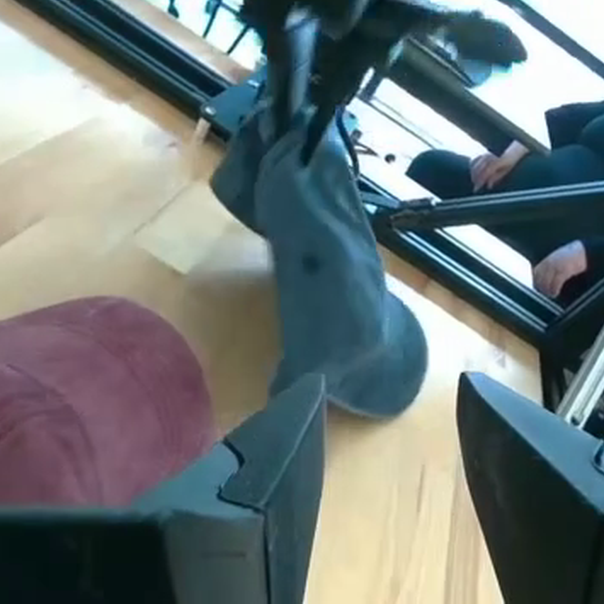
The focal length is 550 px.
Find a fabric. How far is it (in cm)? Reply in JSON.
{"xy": [349, 329], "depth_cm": 29.6}
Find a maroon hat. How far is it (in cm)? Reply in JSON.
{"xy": [43, 410], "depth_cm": 21.8}
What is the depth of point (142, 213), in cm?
40.5
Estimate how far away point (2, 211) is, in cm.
34.0
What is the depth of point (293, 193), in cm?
28.8
